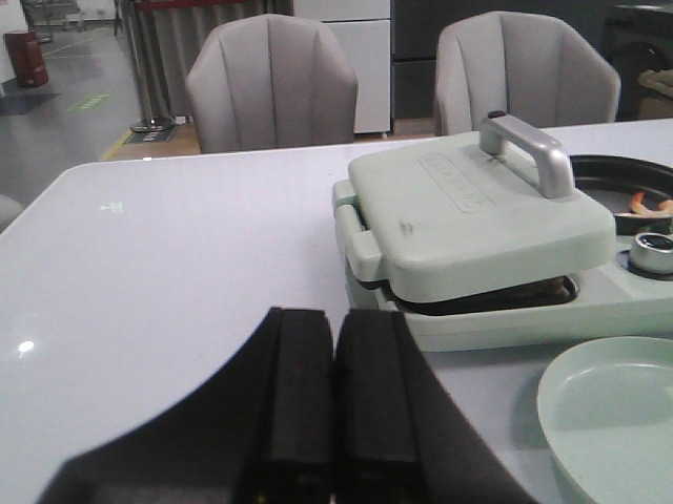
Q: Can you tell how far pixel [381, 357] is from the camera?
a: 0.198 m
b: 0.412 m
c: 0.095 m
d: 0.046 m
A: c
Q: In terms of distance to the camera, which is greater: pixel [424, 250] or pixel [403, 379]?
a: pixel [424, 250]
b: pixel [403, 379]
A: a
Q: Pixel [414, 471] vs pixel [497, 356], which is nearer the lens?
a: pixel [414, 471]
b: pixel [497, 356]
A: a
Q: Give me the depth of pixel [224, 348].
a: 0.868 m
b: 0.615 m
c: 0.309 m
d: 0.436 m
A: d
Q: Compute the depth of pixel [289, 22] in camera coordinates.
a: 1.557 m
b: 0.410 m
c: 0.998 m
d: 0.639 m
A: a
